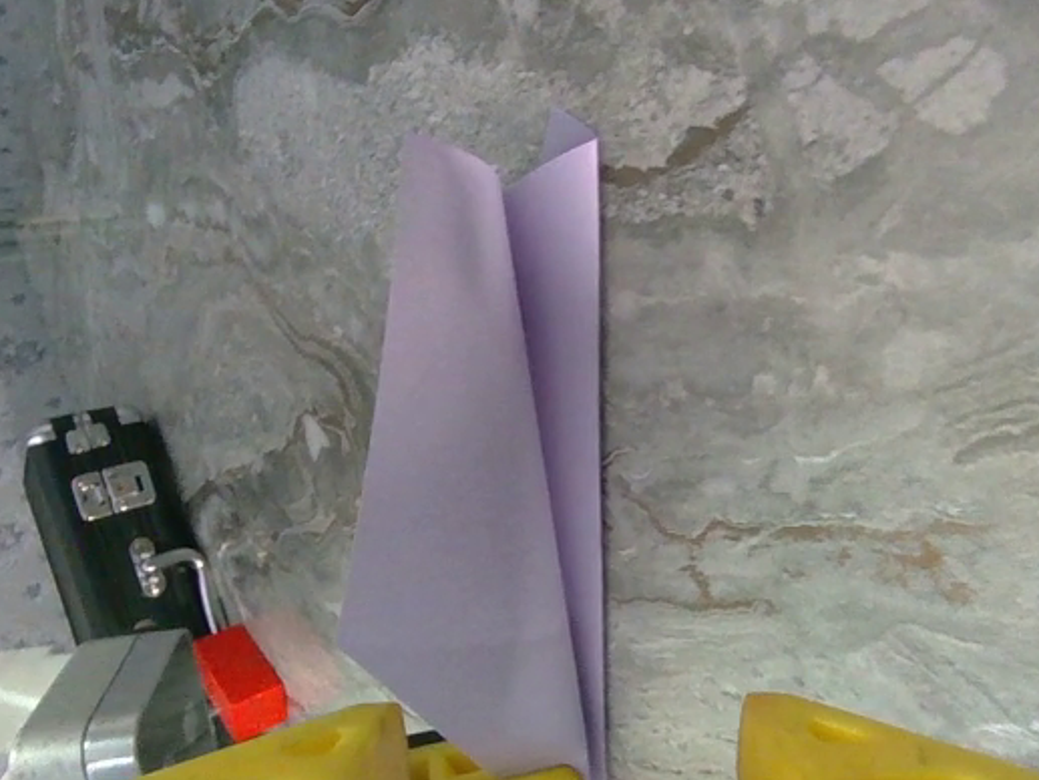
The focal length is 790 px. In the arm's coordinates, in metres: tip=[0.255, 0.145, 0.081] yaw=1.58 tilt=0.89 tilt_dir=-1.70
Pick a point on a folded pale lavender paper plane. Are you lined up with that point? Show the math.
Folded pale lavender paper plane: pixel (493, 459)
Going straight down, the gripper lands at: (876, 560)
Offset right in the picture ≈ -0.080 m
Offset up in the picture ≈ 0.002 m
Picture right, in the arm's axes = (cos(yaw), sin(yaw)) = (cos(1.58), sin(1.58)) = (-0.009, 1.000)
Picture up, in the arm's axes = (-sin(yaw), cos(yaw)) = (-1.000, -0.009)
Move = offset right · picture right + offset up · picture up = -0.080 · (-0.009, 1.000) + 0.002 · (-1.000, -0.009) = (-0.001, -0.080) m
New position = tip + move = (0.255, 0.145) + (-0.001, -0.080) = (0.254, 0.065) m
Length of the move = √((-0.001)² + (-0.080)²) = 0.080 m
Lined up (within 0.02 m)? 0.080 ≥ 0.02, so no
